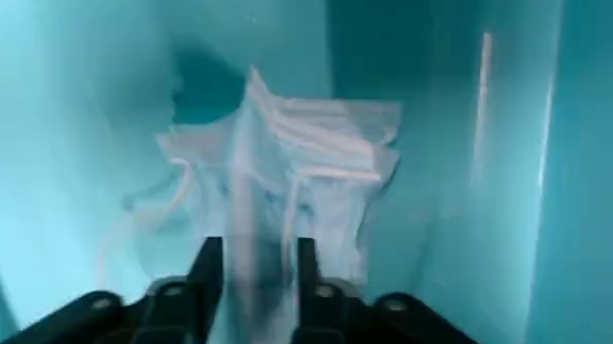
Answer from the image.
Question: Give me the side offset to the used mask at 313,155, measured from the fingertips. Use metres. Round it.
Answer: 0.02 metres to the right

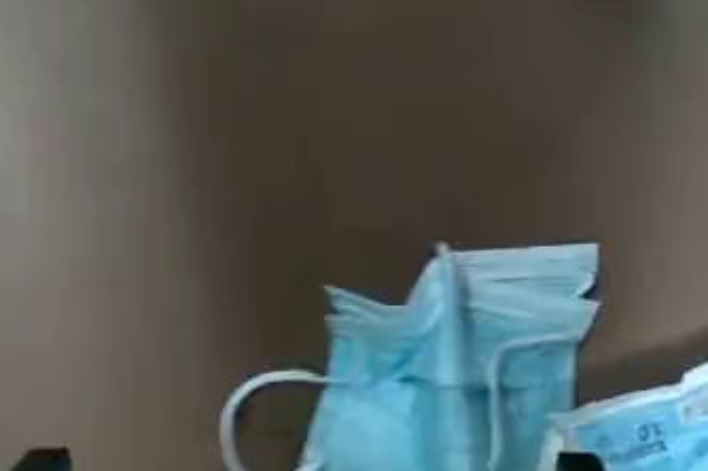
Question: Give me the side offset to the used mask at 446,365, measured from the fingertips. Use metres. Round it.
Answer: 0.04 metres to the right

